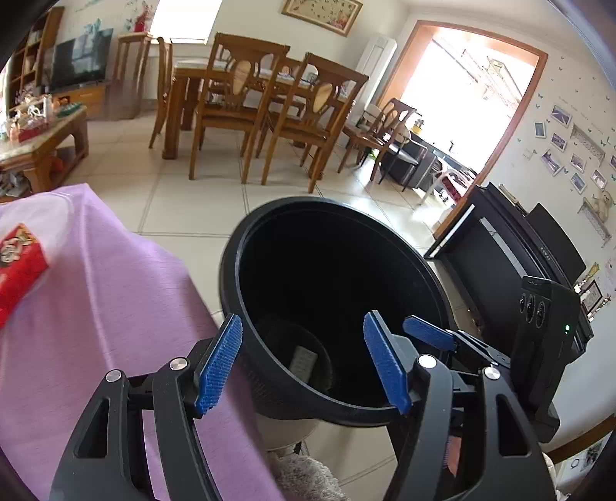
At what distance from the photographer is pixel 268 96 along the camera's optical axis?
1.203 m

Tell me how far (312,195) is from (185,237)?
111.1 centimetres

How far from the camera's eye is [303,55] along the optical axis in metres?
2.384

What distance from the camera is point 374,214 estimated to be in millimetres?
2087

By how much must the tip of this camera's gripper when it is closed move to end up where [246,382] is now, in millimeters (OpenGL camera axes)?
(-39, -51, -15)

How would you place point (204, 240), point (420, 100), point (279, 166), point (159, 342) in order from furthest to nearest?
point (420, 100)
point (279, 166)
point (204, 240)
point (159, 342)

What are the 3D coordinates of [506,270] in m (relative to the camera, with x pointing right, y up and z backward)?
(1.514, -0.095, -1.285)

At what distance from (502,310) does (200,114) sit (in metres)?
2.508

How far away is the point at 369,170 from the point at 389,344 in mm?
3175

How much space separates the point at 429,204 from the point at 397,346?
11.572 feet

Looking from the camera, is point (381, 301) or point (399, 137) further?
point (399, 137)

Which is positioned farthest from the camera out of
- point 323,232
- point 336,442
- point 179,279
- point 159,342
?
point 336,442

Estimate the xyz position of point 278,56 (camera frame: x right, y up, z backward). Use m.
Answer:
(-0.136, 1.126, -0.972)

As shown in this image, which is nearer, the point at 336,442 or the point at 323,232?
the point at 323,232

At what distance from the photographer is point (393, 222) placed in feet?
7.043

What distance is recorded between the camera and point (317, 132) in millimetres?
1569

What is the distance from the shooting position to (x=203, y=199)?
139.5 cm

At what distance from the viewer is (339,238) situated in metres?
0.346

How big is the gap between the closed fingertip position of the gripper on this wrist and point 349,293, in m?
0.263

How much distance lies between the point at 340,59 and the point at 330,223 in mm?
3593

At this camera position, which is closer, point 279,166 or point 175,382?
point 175,382

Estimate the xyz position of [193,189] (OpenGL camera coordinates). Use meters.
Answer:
(-0.727, 0.452, -1.420)

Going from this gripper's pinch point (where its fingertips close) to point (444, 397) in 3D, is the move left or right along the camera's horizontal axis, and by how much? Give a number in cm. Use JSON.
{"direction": "right", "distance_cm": 4.2}

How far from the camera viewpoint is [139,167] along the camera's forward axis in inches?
54.84

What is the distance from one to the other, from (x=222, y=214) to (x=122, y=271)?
128.3cm

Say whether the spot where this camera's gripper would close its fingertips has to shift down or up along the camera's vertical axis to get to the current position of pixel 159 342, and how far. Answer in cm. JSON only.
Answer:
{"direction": "down", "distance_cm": 2.1}

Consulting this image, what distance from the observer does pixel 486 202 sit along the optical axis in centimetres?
124.5
